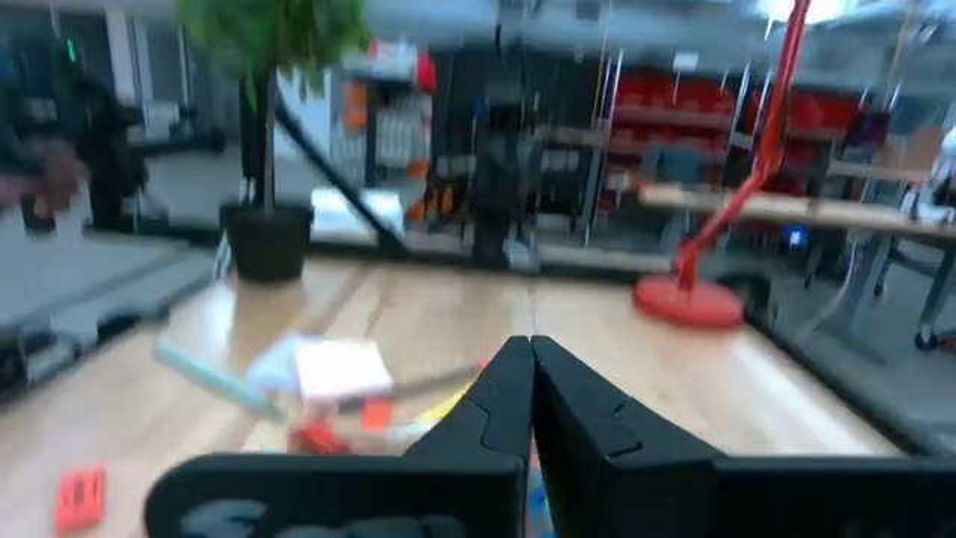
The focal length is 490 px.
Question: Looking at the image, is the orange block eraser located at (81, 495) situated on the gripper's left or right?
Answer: It's left for the orange block eraser located at (81, 495).

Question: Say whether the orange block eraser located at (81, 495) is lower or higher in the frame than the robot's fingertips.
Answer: The orange block eraser located at (81, 495) is lower in the frame.

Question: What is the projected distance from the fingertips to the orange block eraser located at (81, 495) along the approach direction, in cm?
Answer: 12.3 cm ahead.

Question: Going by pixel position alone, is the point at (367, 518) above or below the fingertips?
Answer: In the picture, the point at (367, 518) is below the fingertips.

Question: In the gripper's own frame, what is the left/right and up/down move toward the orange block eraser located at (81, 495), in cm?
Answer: In the gripper's frame, pointing the fingers straight at the orange block eraser located at (81, 495) calls for a shift of 24.7 cm to the left and 16.8 cm down.

